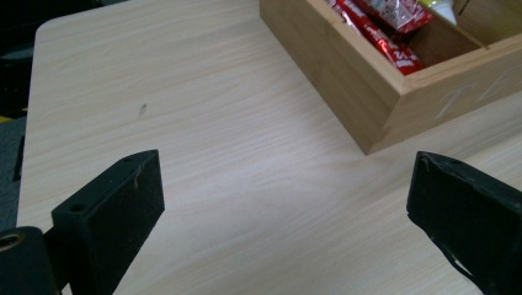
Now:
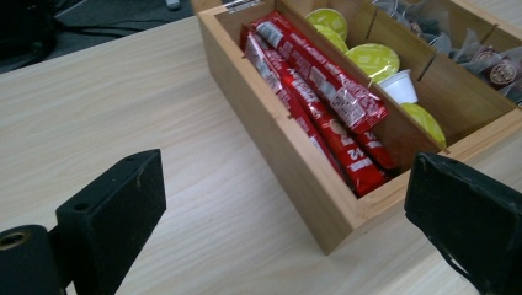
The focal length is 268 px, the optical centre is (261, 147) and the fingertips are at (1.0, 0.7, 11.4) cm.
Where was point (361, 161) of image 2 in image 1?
[405, 61]
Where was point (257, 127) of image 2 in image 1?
[308, 46]
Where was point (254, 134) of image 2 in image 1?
[301, 59]
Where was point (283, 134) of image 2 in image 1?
[338, 34]
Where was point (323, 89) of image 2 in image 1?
[373, 4]
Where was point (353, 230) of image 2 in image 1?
[400, 97]
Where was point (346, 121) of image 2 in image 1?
[394, 25]
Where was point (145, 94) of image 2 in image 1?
[202, 30]
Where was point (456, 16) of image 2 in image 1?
out of view
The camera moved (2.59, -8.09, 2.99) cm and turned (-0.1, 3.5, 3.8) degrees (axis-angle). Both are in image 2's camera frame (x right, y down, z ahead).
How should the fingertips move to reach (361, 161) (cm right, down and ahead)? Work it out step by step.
In image 1: (405, 61)
Lens distortion: small
Corrected for the turn = (405, 61) rotated by (0.1, -3.5, -3.8) degrees = (379, 54)
Shift in y = 54 - 161 = -107 px
Pixels from centre = 54 - 147 = -93 px
Depth = (focal length * move down - pixels from centre * move ahead) / shift = (268 * (-8.09) - (-93) * 2.99) / (-107) = (-2168.12 - (-278.07)) / (-107) = -1890.05 / (-107) = 17.7 cm
Right of the camera = (x - centre x) * depth / focal length = (361 - 261) * 17.7 / 268 = 6.6 cm
Down from the camera = (y - centre y) * depth / focal length = (161 - 147) * 17.7 / 268 = 0.9 cm
From the fingertips = (right, down, depth) - fingertips = (6.6, 0.9, 17.7) - (1.0, 0.7, 11.4) = (5.6, 0.2, 6.3) cm
Would closing now pinch that exact spot? no
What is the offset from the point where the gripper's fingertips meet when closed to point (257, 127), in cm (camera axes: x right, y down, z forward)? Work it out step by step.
In image 1: (308, 46)
Lens distortion: small
Corrected for the turn = (308, 46) rotated by (0.1, -3.5, -3.8) degrees = (285, 44)
Shift in y = 44 - 127 = -83 px
Pixels from centre = 44 - 147 = -103 px
Depth = (focal length * move down - pixels from centre * move ahead) / shift = (268 * (-8.09) - (-103) * 2.99) / (-83) = (-2168.12 - (-307.97)) / (-83) = -1860.15 / (-83) = 22.4 cm
Right of the camera = (x - centre x) * depth / focal length = (257 - 261) * 22.4 / 268 = -0.3 cm
Down from the camera = (y - centre y) * depth / focal length = (127 - 147) * 22.4 / 268 = -1.7 cm
From the fingertips = (right, down, depth) - fingertips = (-0.3, -1.7, 22.4) - (1.0, 0.7, 11.4) = (-1.3, -2.4, 11.0) cm
Would closing now pinch that exact spot? no
